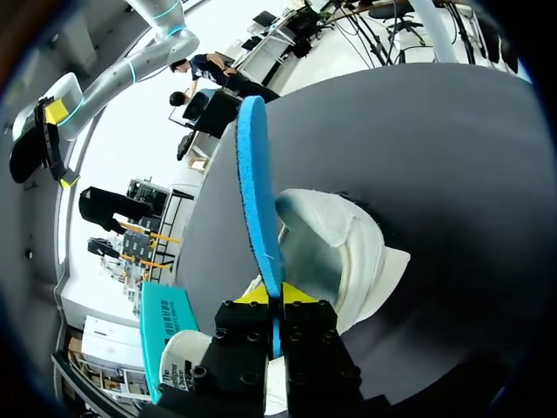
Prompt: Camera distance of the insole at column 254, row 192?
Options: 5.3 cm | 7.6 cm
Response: 7.6 cm

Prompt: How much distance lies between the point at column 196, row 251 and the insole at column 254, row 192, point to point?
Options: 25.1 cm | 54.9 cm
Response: 54.9 cm

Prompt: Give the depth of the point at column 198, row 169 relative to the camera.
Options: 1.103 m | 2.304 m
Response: 2.304 m

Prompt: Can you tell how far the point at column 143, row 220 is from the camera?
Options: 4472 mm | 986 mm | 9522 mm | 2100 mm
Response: 2100 mm

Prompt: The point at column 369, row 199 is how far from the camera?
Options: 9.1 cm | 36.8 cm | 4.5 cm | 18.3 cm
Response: 18.3 cm

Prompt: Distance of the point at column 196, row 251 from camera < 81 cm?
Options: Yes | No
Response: Yes

